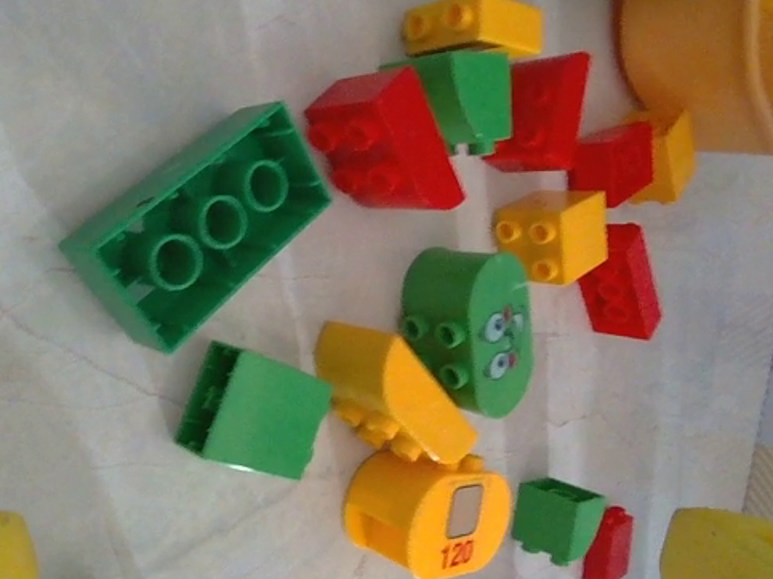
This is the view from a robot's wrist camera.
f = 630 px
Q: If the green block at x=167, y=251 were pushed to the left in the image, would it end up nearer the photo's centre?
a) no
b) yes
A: a
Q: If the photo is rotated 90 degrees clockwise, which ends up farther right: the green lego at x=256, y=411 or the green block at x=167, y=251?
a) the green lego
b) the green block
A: b
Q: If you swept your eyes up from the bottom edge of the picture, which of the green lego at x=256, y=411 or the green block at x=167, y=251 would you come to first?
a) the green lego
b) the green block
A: a
